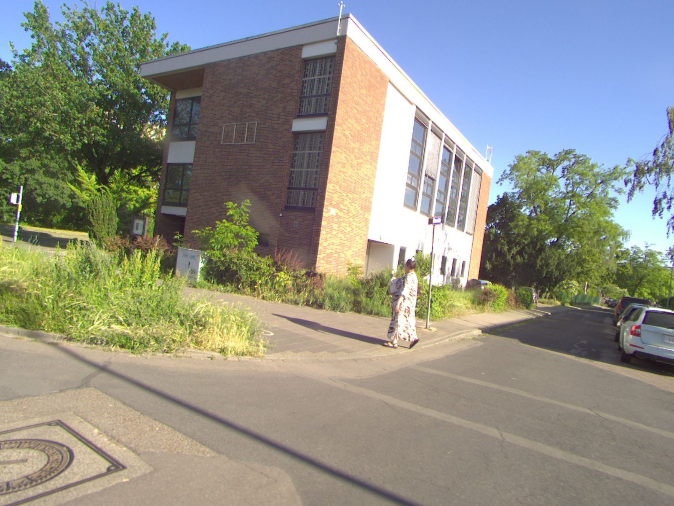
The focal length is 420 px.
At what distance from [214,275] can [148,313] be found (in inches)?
280

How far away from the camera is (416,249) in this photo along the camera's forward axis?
23747 millimetres

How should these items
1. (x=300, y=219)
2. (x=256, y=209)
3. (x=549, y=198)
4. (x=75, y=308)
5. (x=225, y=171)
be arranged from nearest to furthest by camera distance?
(x=75, y=308)
(x=300, y=219)
(x=256, y=209)
(x=225, y=171)
(x=549, y=198)

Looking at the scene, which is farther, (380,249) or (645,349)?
(380,249)

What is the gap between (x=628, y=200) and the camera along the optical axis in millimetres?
23034

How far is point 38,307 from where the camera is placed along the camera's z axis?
19.1 feet

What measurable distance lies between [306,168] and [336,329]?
29.9 feet

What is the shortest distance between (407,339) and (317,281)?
4.58 metres

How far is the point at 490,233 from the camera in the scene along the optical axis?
45832 millimetres

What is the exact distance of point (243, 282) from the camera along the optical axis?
12195mm

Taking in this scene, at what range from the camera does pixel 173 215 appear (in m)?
24.3

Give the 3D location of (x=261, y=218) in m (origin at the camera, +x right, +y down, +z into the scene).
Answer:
(-3.17, -1.39, 17.58)

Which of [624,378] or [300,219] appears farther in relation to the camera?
[300,219]

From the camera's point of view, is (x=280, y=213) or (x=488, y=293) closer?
(x=280, y=213)

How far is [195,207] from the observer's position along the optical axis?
788 inches

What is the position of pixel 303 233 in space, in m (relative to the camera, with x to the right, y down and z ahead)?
(-1.28, -0.73, 16.34)

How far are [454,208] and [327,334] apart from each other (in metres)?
22.4

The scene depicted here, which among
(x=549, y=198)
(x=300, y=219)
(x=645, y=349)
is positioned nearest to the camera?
(x=645, y=349)

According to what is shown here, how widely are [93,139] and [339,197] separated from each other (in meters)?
16.9

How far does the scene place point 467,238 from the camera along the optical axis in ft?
103

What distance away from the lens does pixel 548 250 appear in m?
42.3

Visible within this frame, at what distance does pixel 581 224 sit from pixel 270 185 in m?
45.7

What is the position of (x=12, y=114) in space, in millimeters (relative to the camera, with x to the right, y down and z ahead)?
(-17301, -7105, 22919)
